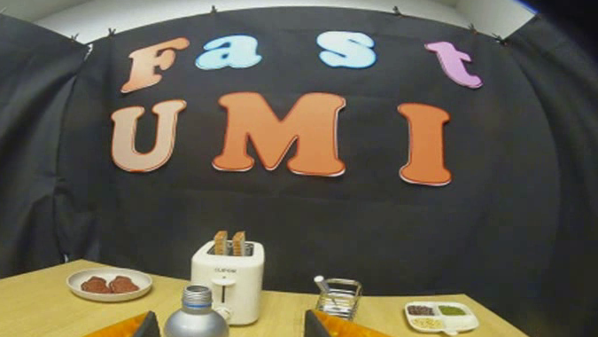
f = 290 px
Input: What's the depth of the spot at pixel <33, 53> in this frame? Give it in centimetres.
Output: 71.7
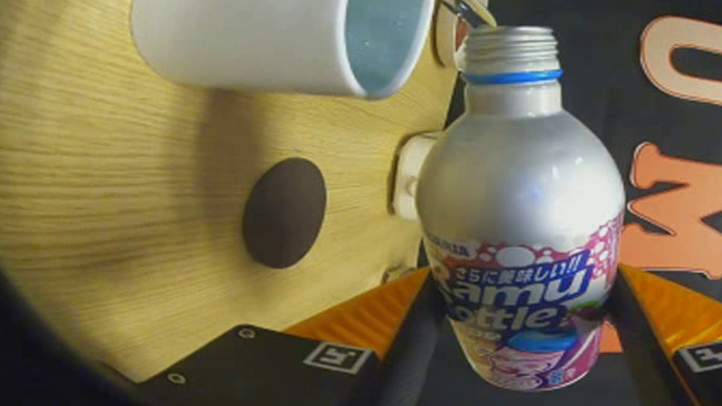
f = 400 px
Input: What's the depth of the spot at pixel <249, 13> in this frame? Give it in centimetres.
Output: 9.8
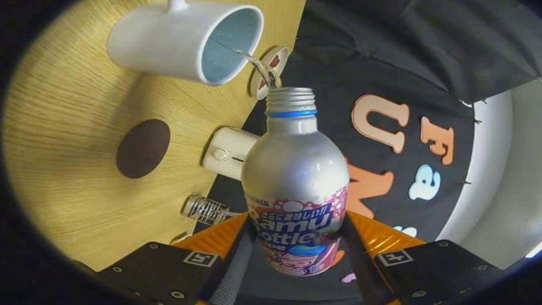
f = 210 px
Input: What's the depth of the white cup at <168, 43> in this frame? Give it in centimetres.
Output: 9.3
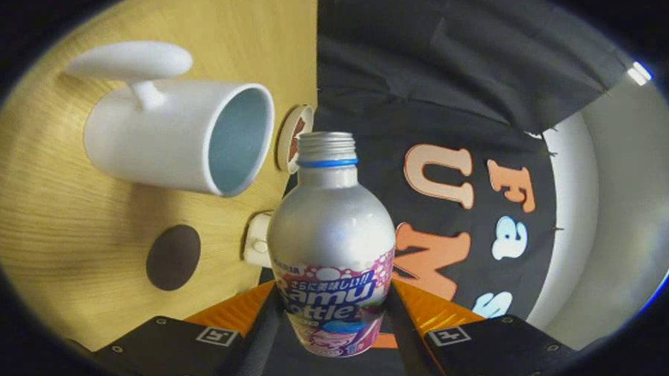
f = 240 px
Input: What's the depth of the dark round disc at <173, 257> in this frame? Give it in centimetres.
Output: 20.8
